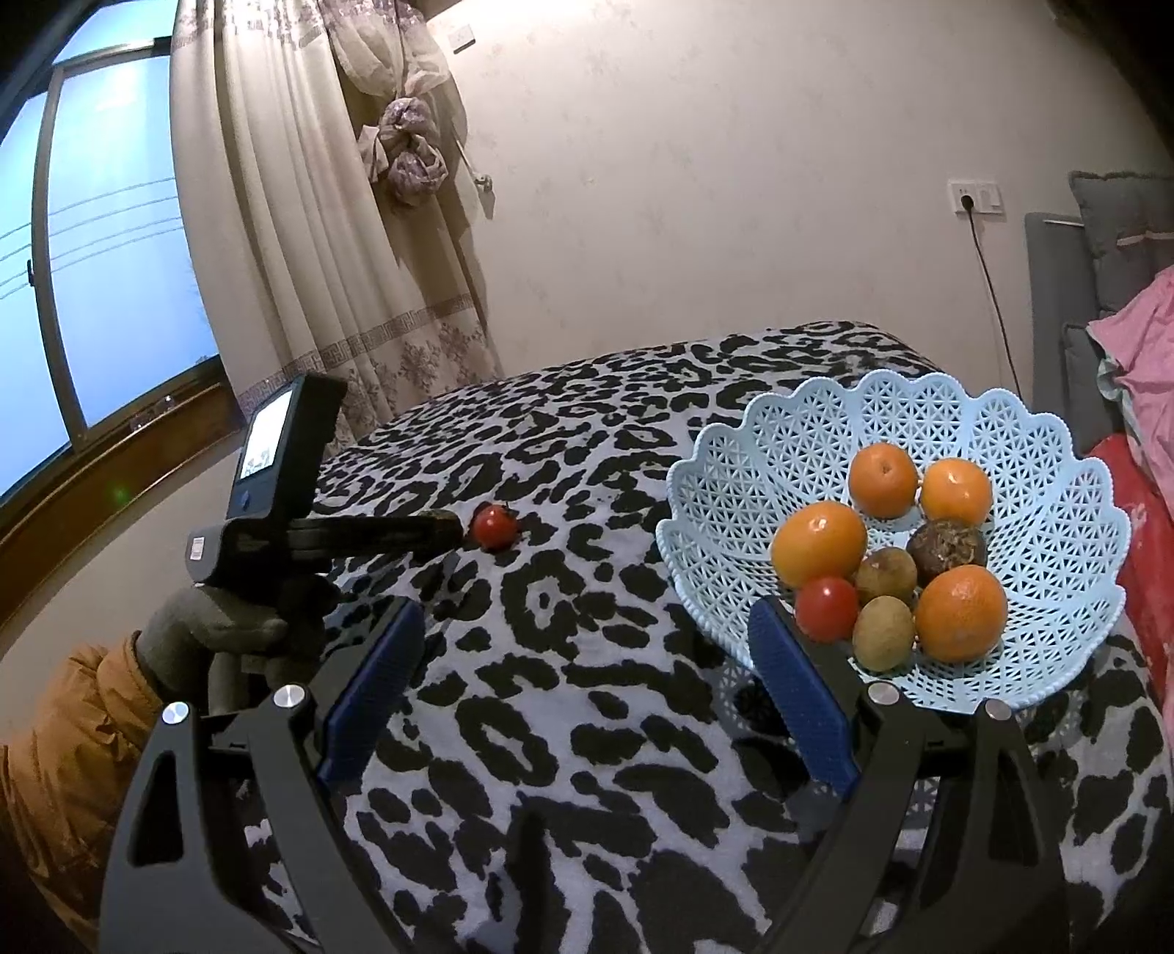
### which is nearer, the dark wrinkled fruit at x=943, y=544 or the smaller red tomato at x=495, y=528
dark wrinkled fruit

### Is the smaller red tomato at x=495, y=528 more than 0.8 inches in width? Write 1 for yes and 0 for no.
1

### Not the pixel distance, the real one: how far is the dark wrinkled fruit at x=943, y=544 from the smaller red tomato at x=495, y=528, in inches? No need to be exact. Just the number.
10

